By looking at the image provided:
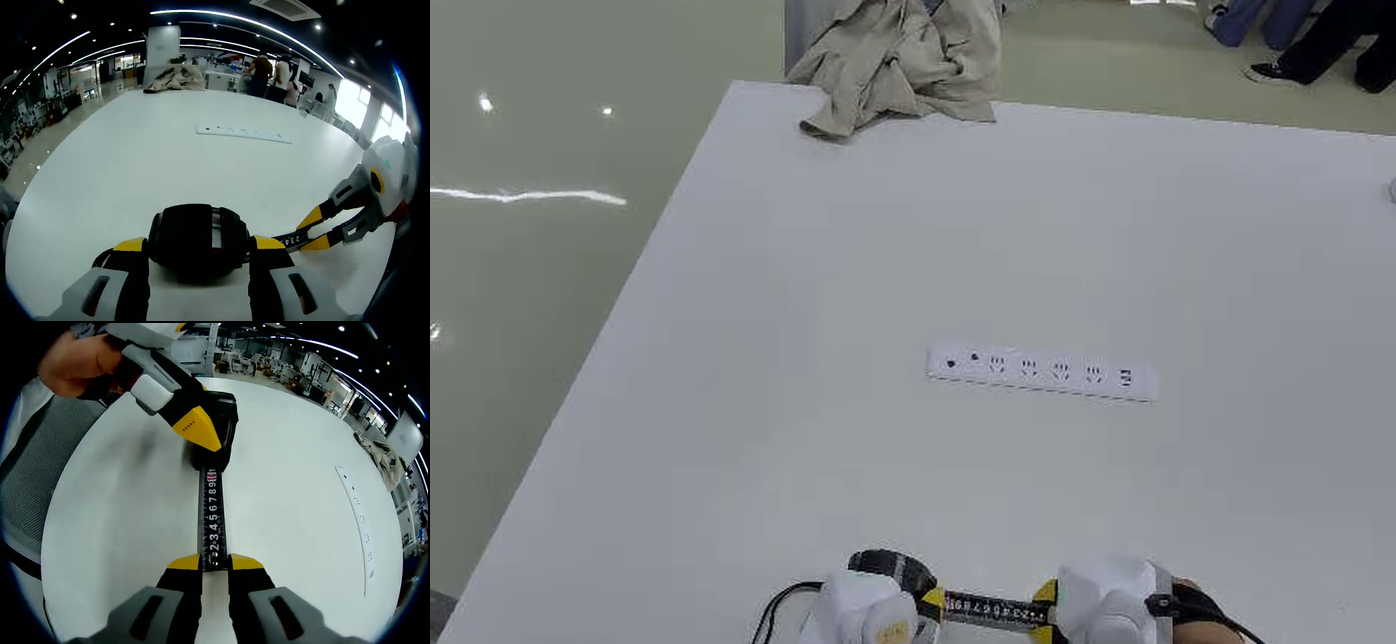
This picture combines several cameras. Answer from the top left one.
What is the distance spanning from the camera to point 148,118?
0.39 m

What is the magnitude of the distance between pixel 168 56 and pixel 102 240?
18.564ft

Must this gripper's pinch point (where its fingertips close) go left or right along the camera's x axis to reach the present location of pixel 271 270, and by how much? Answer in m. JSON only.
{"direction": "right", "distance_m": 0.034}

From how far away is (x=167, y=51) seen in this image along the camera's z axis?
3.65m

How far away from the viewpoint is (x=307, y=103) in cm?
240.9

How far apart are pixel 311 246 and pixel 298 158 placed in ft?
0.84

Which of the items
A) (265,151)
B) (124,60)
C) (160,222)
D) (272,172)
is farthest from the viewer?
(124,60)

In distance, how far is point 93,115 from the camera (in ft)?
1.38

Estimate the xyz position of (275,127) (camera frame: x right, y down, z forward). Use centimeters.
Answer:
(24.9, -14.7, 44.6)

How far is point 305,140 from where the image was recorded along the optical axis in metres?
0.42

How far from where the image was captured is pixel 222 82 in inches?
101.42

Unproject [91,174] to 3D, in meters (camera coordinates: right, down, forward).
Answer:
(-0.217, 0.009, 0.208)

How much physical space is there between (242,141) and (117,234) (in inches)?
12.66

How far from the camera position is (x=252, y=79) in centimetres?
219.5

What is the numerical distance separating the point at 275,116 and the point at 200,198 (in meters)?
0.56

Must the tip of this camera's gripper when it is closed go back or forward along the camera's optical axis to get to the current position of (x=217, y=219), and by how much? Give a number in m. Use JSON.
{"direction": "back", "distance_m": 0.028}

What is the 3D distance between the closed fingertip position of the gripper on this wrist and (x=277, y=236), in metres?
0.10

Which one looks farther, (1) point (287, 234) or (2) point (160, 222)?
(1) point (287, 234)

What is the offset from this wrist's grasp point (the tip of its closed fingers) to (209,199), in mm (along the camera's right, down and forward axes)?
(3, -16, 88)

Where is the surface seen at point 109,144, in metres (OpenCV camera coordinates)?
(-0.228, -0.061, 0.280)

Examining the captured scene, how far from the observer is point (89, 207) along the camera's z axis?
16.0 cm

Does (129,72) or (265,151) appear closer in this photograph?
(265,151)

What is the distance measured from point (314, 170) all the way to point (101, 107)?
0.85m

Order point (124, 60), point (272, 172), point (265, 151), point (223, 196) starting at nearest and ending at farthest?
point (223, 196), point (272, 172), point (265, 151), point (124, 60)

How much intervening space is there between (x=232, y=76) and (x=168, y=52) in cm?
309.1

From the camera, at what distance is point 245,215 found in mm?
189

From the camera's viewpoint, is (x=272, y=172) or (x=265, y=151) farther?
(x=265, y=151)
